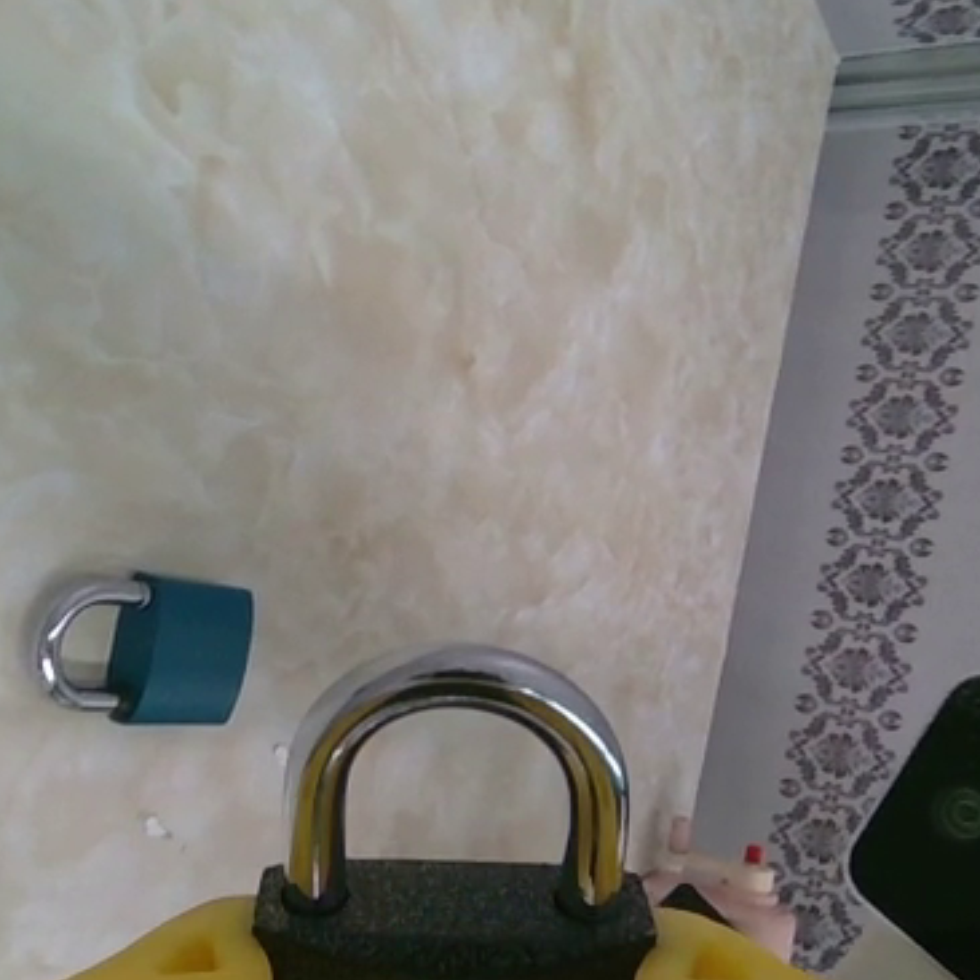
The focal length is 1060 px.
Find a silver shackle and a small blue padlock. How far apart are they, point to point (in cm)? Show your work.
Silver shackle: pixel (488, 678), depth: about 7.7 cm
Small blue padlock: pixel (183, 630), depth: about 25.9 cm
Difference across the image: about 6.7 cm
Depth difference = 25.9 - 7.7 = 18.2 cm
Straight-line distance = sqrt(difference across the image^2 + depth difference^2) = sqrt(6.7^2 + 18.2^2) = 19.4 cm
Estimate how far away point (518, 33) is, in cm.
37.5
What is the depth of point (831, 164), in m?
0.777
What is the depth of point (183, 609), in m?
0.259
